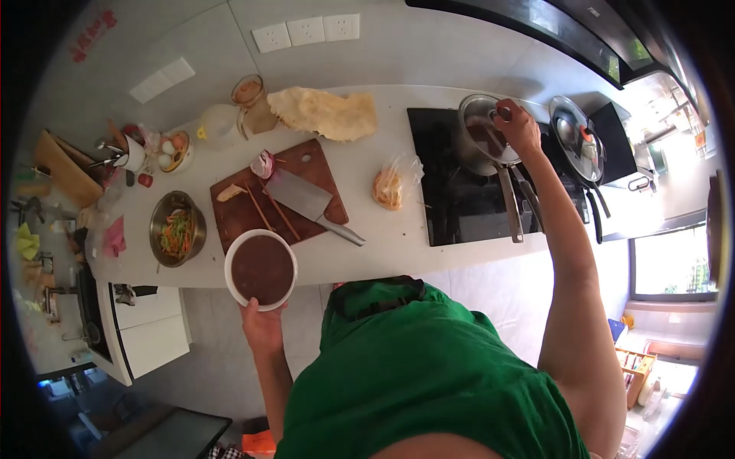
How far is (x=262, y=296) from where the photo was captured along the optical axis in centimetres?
37.0

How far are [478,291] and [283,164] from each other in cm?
140.3

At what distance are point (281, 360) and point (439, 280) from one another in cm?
118.7

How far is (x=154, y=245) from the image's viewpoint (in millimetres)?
479

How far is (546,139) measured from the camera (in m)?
0.603

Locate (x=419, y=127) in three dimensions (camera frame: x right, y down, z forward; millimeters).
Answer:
(157, -303, 645)

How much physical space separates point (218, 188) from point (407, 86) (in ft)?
2.203

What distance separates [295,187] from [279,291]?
0.304 metres

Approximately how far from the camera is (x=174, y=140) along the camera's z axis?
1.696 ft

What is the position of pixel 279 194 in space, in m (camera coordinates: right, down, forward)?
(-0.226, -0.091, 0.580)

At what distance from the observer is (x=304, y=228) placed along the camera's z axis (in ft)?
1.886

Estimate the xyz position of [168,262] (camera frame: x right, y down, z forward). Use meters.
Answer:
(-0.559, 0.093, 0.486)

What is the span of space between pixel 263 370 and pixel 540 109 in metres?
1.309

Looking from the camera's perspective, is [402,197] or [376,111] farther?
[376,111]

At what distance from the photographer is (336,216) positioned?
0.583 meters

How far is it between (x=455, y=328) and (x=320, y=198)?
0.453m

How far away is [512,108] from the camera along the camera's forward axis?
13.85 inches

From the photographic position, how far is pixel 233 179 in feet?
1.891

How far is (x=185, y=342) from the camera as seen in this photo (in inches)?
45.65
